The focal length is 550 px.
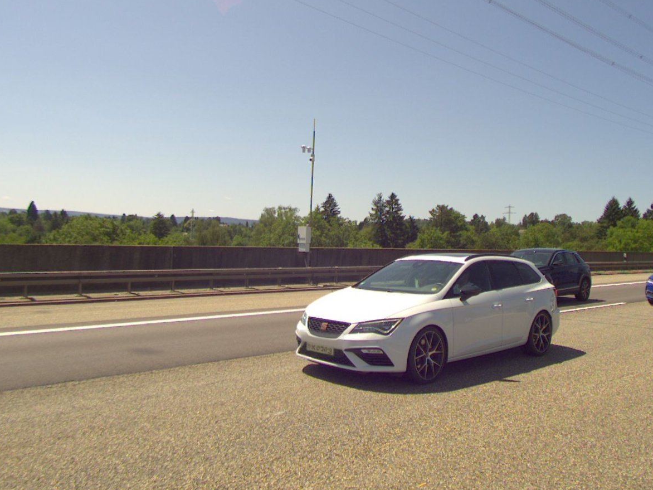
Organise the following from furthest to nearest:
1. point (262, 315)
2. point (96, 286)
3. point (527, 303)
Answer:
point (96, 286)
point (262, 315)
point (527, 303)

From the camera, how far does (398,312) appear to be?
6.07 meters

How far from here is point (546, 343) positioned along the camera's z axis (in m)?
8.04

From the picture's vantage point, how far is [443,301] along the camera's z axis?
6.43 metres

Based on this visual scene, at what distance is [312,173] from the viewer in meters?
20.6

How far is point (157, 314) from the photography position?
1180 centimetres

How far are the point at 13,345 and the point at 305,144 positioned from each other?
46.1 feet

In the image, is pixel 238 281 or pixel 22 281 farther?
pixel 238 281

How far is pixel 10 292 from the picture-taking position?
47.1 ft

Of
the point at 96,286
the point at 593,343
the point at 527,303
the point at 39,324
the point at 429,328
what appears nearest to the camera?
the point at 429,328

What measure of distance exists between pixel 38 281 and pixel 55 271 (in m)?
0.46

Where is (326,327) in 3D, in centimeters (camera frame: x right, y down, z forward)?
(-1, 89, 625)

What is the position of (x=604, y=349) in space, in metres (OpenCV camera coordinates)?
(4.19, 1.52, 8.44)

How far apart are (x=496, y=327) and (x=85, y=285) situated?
1241 centimetres

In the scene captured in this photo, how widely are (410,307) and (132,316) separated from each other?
7.21 m

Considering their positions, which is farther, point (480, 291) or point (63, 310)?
point (63, 310)

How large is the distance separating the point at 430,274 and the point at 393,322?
2.30m

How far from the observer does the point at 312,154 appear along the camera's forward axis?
20515mm

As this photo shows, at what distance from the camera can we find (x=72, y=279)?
46.6ft

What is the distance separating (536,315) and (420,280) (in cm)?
166

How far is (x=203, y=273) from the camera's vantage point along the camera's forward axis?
16740 millimetres

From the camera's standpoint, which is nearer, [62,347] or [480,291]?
[480,291]

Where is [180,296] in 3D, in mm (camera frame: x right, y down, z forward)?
(-4181, 1398, 15677)
